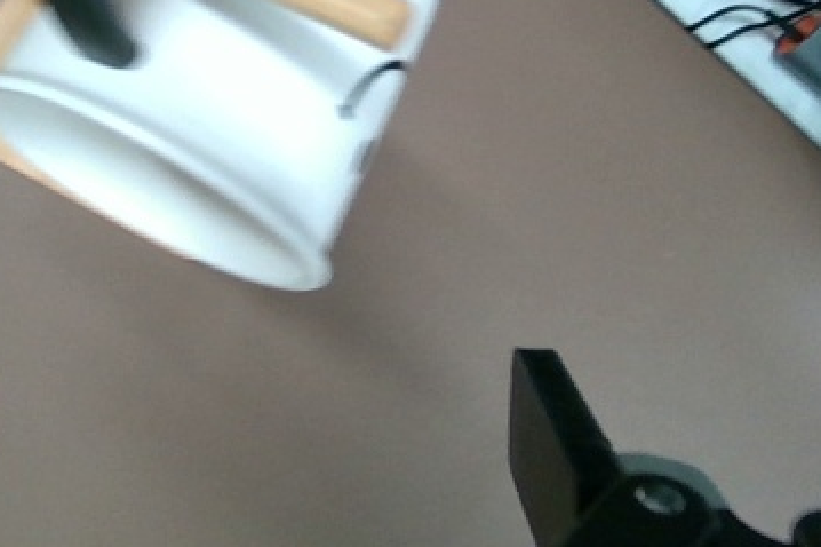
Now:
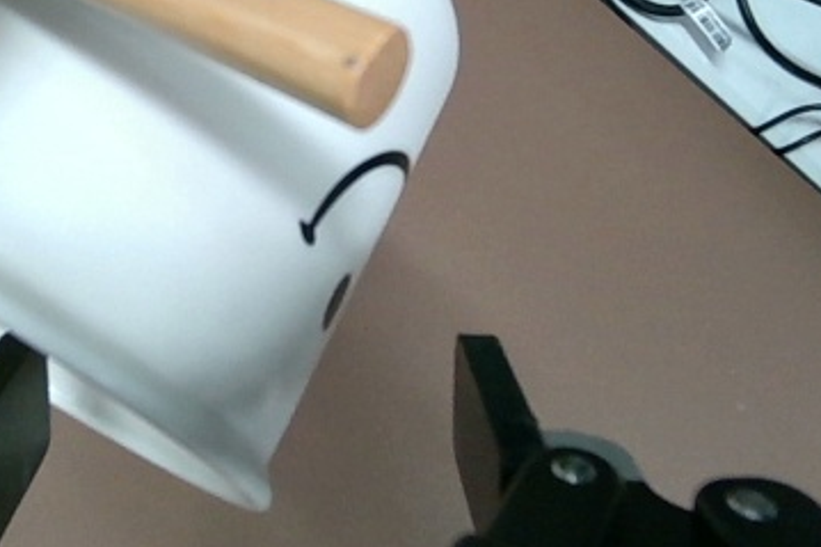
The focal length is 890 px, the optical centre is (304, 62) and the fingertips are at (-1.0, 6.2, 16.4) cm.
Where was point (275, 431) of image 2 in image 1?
[330, 232]
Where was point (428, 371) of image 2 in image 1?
[420, 239]
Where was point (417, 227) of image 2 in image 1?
[412, 119]
